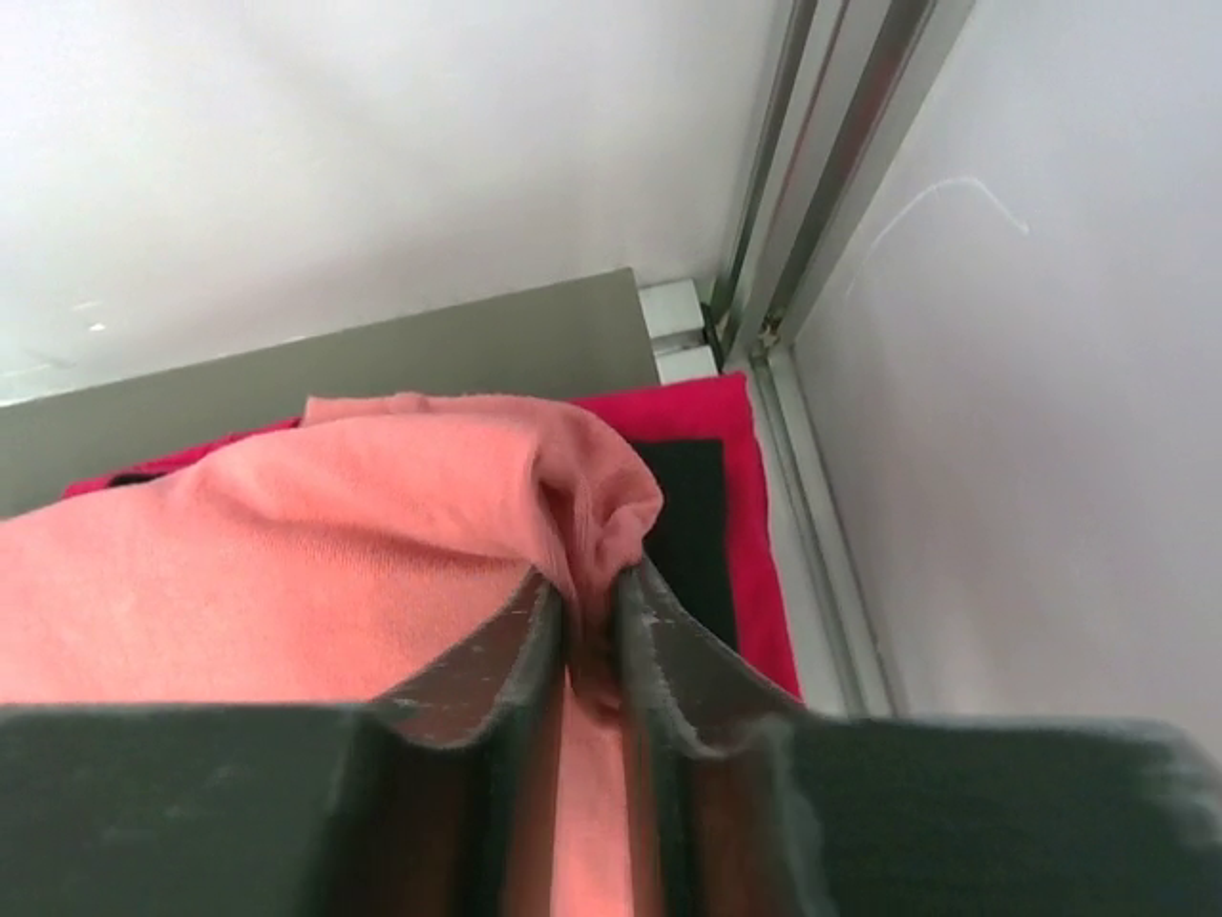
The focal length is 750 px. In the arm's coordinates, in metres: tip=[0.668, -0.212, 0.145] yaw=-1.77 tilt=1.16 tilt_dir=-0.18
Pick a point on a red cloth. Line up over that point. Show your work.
Red cloth: at (701, 409)
Where the gripper would land: (592, 566)
Error right in the picture ~ 0.029 m
Error up in the picture ~ 0.058 m
Picture right, in the arm's axes = (cos(yaw), sin(yaw)) = (cos(-1.77), sin(-1.77)) = (-0.198, -0.980)
Picture up, in the arm's axes = (-sin(yaw), cos(yaw)) = (0.980, -0.198)
Move = error right * picture right + error up * picture up = 0.029 * (-0.198, -0.980) + 0.058 * (0.980, -0.198) = (0.051, -0.040) m
Target = tip + move = (0.668, -0.212) + (0.051, -0.040) = (0.719, -0.252) m
Length of the move = sqrt(0.051**2 + (-0.040)**2) = 0.065 m
Lined up to begin with (within 0.02 m)? 0.065 >= 0.02, so no
